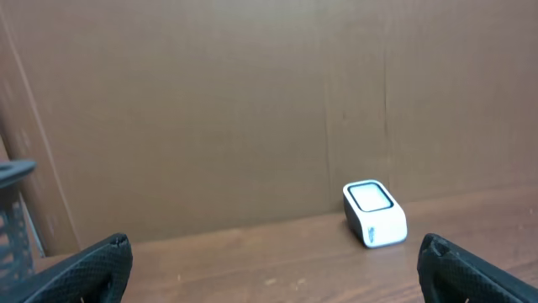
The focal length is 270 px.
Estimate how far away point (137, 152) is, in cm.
65.3
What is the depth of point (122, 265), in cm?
8.6
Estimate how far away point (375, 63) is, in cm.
60.9
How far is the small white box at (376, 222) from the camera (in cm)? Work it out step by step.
True size ≈ 14.2 cm
Edge pixels: (367, 180), (382, 246)
Apparent size = √((382 - 367)² + (246 - 180)²) = 68 px
Depth = focal length × true size / apparent size = 270 × 14.2 / 68 = 56.4 cm
